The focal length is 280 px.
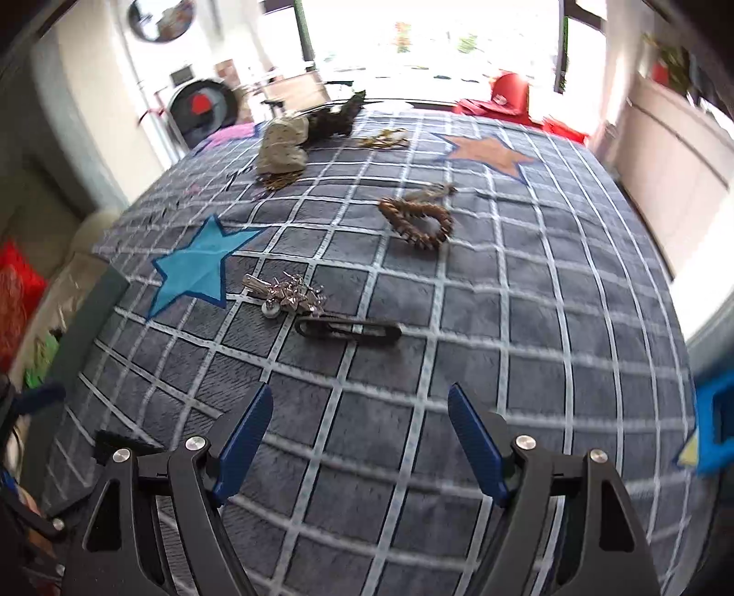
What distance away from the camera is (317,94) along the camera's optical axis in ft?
4.324

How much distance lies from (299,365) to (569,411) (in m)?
0.155

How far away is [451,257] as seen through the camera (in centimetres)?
18.4

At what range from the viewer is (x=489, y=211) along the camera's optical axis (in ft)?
0.690

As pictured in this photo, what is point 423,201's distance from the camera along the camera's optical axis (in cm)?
21.8

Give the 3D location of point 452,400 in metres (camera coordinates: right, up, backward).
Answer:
(0.038, -0.036, -0.108)

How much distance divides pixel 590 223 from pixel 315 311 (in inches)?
10.47

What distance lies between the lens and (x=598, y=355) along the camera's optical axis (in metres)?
0.129

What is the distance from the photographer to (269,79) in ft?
4.054

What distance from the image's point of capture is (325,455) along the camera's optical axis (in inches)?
4.91

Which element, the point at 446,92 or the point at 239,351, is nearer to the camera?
the point at 239,351

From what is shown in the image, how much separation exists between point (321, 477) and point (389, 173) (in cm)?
26.2

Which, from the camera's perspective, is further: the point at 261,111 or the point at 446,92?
the point at 261,111

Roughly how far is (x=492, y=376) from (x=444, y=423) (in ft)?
0.121

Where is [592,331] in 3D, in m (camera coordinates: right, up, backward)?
(0.154, -0.012, -0.139)

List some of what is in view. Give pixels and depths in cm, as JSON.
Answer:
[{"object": "dark clip", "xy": [337, 117], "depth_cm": 29.9}, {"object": "silver beaded clip", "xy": [288, 293], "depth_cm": 17.5}, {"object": "beige spotted bow", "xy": [281, 146], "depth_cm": 26.8}, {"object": "brown scrunchie", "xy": [419, 222], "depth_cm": 20.2}, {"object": "black bar clip", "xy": [348, 329], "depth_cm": 16.2}]

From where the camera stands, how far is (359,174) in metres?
0.262

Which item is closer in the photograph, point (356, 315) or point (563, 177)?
point (356, 315)
